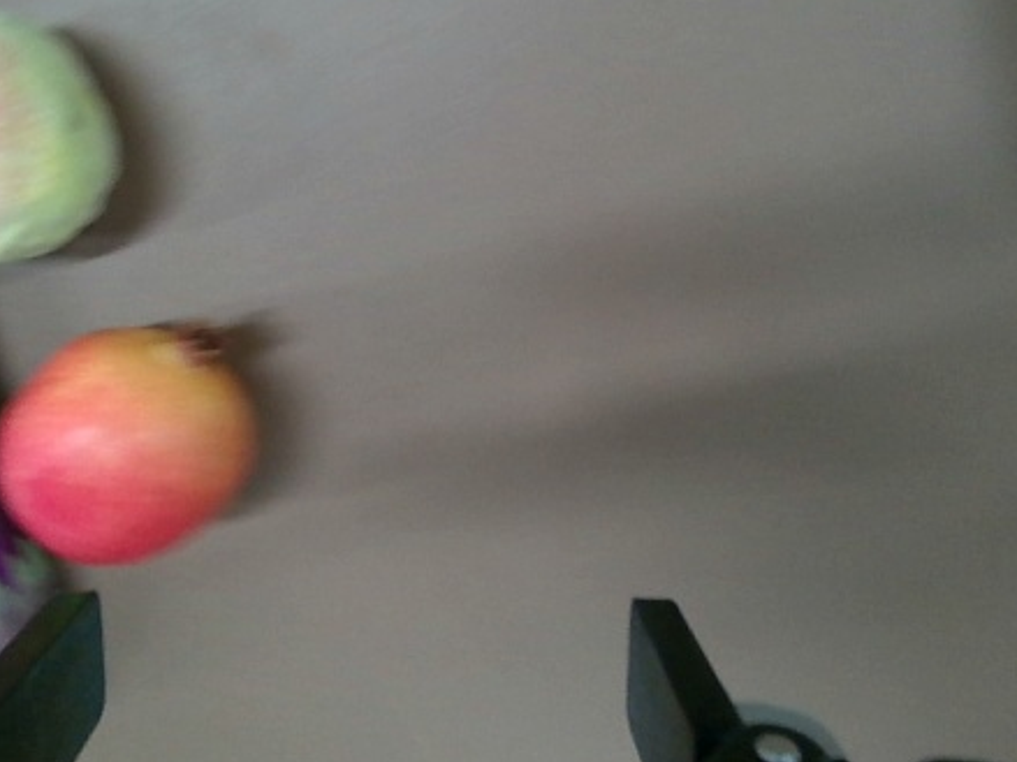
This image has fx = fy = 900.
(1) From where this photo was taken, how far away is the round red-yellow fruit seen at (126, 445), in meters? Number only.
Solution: 0.271
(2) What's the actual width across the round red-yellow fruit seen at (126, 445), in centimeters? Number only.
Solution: 8.3
